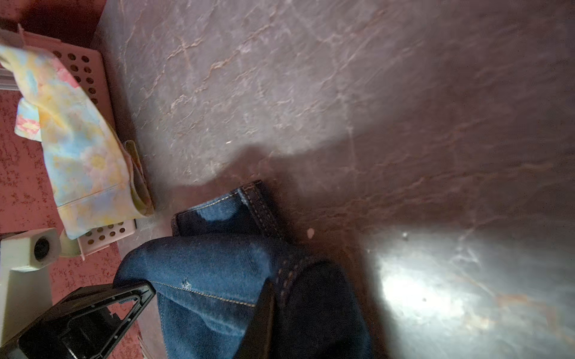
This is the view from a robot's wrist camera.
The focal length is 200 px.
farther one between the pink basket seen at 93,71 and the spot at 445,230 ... The pink basket seen at 93,71
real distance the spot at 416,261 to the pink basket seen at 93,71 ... 0.48 m
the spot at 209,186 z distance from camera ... 0.21 m
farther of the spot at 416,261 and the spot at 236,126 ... The spot at 236,126
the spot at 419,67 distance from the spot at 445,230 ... 0.07 m
